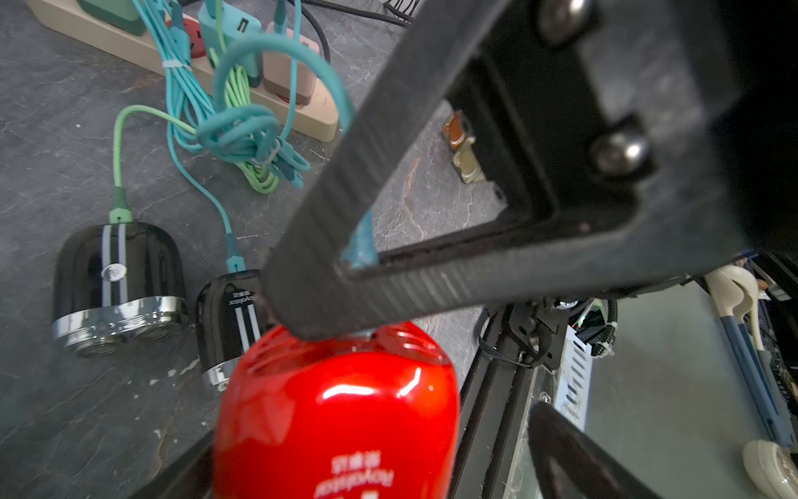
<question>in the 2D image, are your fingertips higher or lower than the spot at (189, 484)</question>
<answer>higher</answer>
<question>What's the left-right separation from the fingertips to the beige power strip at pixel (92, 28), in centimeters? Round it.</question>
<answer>25 to the left</answer>
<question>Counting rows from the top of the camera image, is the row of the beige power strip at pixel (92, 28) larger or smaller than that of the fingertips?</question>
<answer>smaller</answer>
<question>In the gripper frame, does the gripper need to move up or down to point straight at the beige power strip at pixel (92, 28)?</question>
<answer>up</answer>
